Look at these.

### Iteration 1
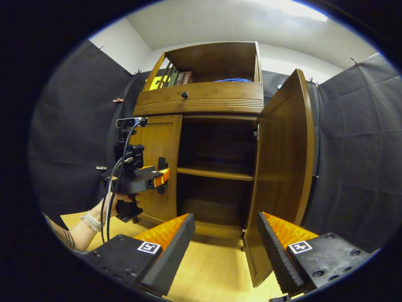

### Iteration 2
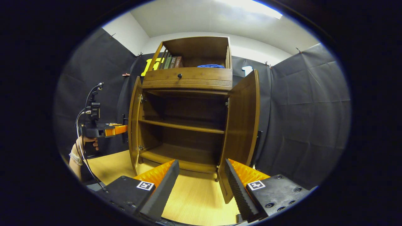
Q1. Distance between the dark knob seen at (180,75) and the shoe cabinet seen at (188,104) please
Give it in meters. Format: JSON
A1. {"answer_m": 0.400}

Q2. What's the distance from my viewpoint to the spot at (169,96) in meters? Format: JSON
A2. {"answer_m": 0.743}

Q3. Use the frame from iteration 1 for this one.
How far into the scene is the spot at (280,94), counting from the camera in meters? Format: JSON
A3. {"answer_m": 0.204}

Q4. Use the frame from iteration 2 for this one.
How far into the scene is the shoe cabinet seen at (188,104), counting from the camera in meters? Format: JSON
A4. {"answer_m": 0.881}

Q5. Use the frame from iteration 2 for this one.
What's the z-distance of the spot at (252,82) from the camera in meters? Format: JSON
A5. {"answer_m": 0.231}

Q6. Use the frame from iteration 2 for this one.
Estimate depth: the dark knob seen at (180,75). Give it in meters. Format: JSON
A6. {"answer_m": 0.502}

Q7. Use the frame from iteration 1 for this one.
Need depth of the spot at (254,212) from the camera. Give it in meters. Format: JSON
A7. {"answer_m": 0.337}

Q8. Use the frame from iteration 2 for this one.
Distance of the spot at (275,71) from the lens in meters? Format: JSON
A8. {"answer_m": 0.927}

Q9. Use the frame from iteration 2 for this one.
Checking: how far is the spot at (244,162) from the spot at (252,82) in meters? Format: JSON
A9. {"answer_m": 0.238}

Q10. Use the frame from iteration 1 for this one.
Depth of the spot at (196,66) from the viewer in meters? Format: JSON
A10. {"answer_m": 0.790}

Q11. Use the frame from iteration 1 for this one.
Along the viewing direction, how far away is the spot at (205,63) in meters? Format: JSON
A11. {"answer_m": 0.755}

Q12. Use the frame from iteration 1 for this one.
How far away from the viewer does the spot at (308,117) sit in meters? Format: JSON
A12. {"answer_m": 0.116}

